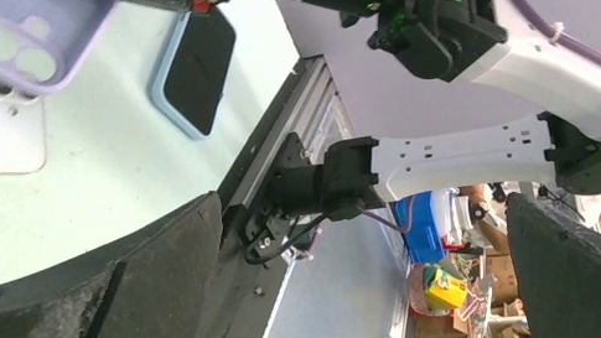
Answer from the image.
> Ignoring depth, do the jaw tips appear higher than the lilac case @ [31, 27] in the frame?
No.
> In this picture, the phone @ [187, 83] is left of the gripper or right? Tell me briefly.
Left!
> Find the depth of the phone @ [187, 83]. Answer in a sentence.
That's 485 millimetres.
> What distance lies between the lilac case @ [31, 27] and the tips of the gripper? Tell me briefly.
Something like 201 millimetres.
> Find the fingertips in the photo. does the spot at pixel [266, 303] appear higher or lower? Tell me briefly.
The spot at pixel [266, 303] is lower in the photo.
